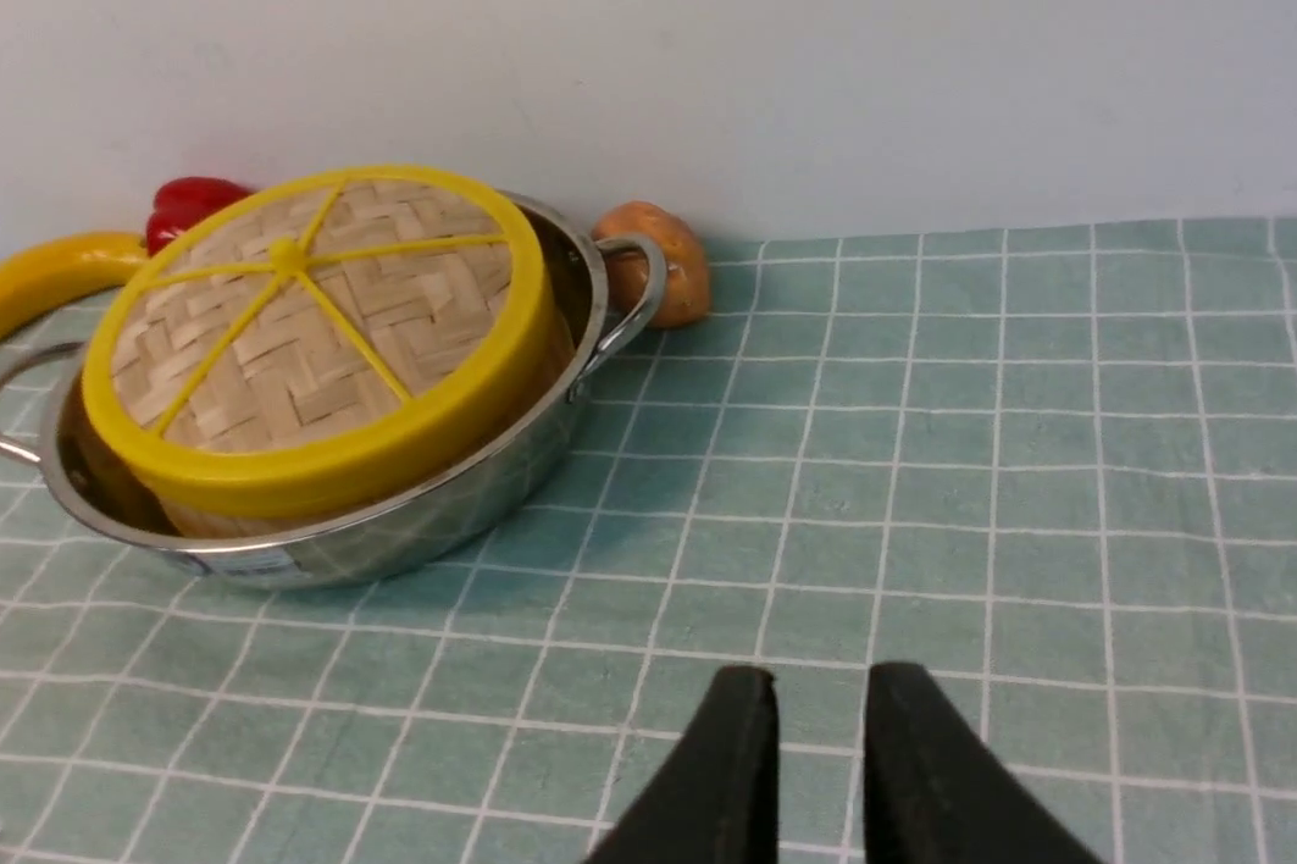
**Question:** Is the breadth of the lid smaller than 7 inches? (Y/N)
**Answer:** N.

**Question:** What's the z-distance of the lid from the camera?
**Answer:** Roughly 20.3 inches.

